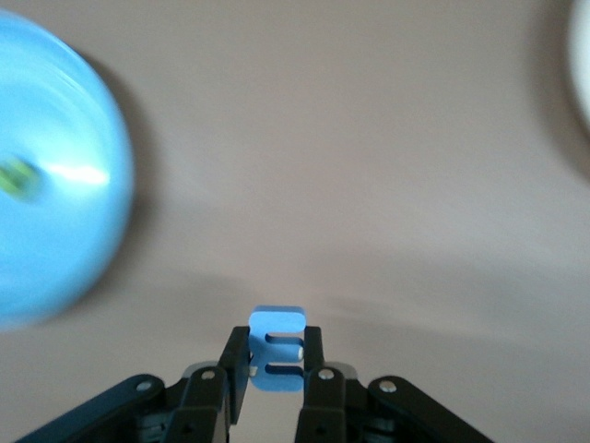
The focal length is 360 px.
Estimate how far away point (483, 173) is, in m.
0.235
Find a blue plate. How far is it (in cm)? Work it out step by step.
Pixel: (66, 161)
Edges: (66, 45), (66, 306)
Span in the image = 306 - 45 = 261 px
Physical span ~ 17.0 cm
Distance from the camera = focal length * physical span / span in the image = 360 * 17.0 / 261 = 23.4 cm
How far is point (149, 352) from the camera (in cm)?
24.3
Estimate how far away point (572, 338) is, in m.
0.234
